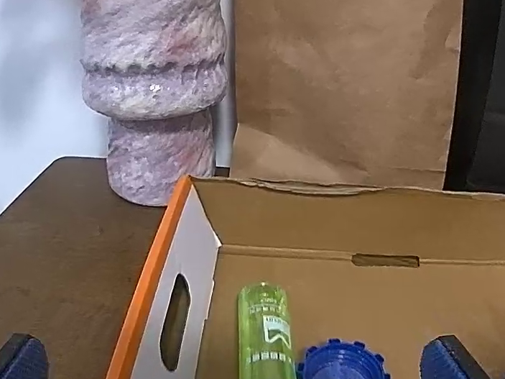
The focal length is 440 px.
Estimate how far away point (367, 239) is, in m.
0.337
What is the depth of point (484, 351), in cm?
26.0
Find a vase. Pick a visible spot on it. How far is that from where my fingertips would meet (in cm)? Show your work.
Where the fingertips would meet: at (232, 322), depth ≈ 13.1 cm
Vase: at (154, 28), depth ≈ 30.8 cm
Ahead = object depth − fingertip depth = 30.8 − 13.1 = 17.7 cm
Right of the fingertips ≈ -5.9 cm
Down from the fingertips ≈ -16.8 cm
Total distance = √(ahead² + right² + down²) = √(17.7² + (-5.9)² + (-16.8)²) = 25.1 cm
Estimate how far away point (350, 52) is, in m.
0.347
